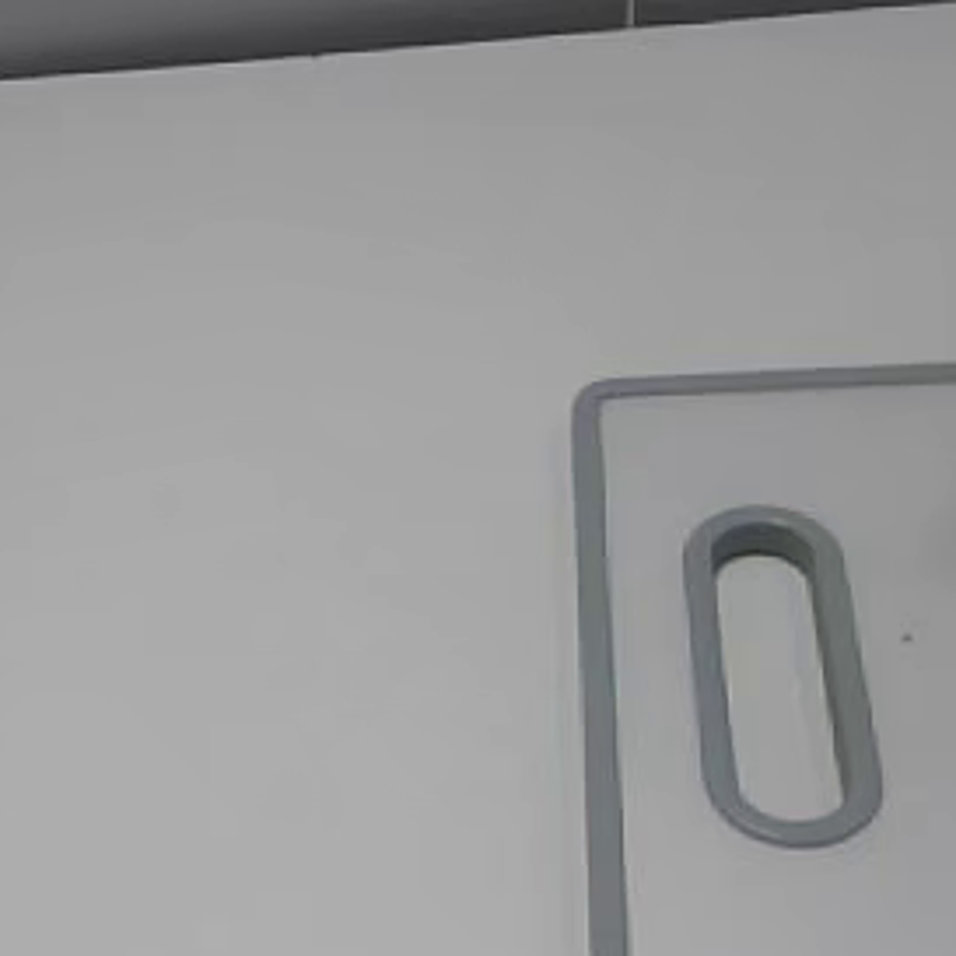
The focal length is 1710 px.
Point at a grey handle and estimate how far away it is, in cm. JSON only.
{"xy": [740, 534], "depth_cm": 46.8}
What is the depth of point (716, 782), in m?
0.41
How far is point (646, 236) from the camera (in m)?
0.57
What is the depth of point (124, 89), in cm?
68.2
